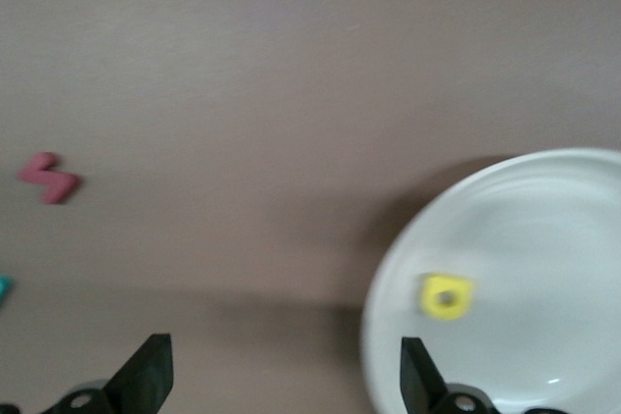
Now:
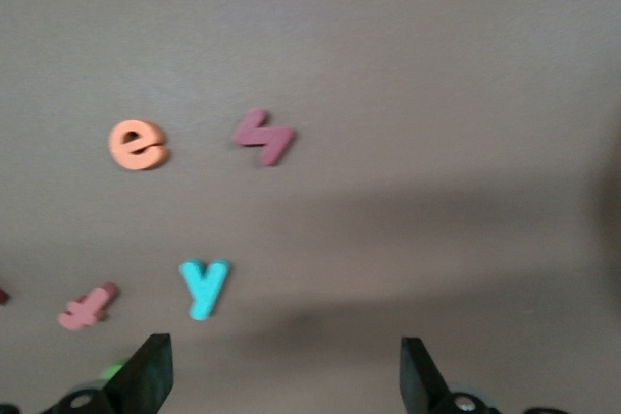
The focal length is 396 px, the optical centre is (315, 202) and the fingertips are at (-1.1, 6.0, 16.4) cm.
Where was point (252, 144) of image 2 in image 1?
[33, 184]
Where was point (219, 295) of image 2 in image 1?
out of view
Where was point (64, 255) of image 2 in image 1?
out of view
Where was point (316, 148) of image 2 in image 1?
[97, 195]
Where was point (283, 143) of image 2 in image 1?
[65, 186]
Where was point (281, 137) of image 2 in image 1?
[64, 181]
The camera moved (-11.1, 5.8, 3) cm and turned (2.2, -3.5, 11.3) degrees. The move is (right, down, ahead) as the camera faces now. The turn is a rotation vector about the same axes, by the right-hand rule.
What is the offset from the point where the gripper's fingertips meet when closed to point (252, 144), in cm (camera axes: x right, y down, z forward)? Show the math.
In image 1: (33, 184)
Lens distortion: small
With the camera's turn undone = (33, 184) rotated by (-2.2, 3.5, -11.3) degrees = (71, 251)
Shift in x = 71 - 252 = -181 px
Pixels from centre = 71 - 315 = -244 px
Depth = (focal length * move right - pixels from centre * move ahead) / shift = (396 * (-11.1) - (-244) * 3) / (-181) = (-4395.6 - (-732)) / (-181) = -3663.6 / (-181) = 20.2 cm
Right of the camera = (x - centre x) * depth / focal length = (252 - 315) * 20.2 / 396 = -3.2 cm
Down from the camera = (y - centre y) * depth / focal length = (144 - 202) * 20.2 / 396 = -3.0 cm
From the fingertips = (right, down, depth) - fingertips = (-3.2, -3.0, 20.2) - (-1.1, 6.0, 16.4) = (-2.1, -9.0, 3.8) cm
Would the fingertips close on that exact spot? no
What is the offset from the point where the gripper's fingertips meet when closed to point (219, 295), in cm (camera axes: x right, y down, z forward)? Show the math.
In image 1: out of view, so can't triangulate
Estimated depth: about 21.9 cm
Right of the camera = (x - centre x) * depth / focal length = (219 - 315) * 21.9 / 396 = -5.3 cm
Down from the camera = (y - centre y) * depth / focal length = (295 - 202) * 21.9 / 396 = 5.1 cm
From the fingertips = (right, down, depth) - fingertips = (-5.3, 5.1, 21.9) - (-1.1, 6.0, 16.4) = (-4.2, -0.9, 5.5) cm
Would the fingertips close on that exact spot? no
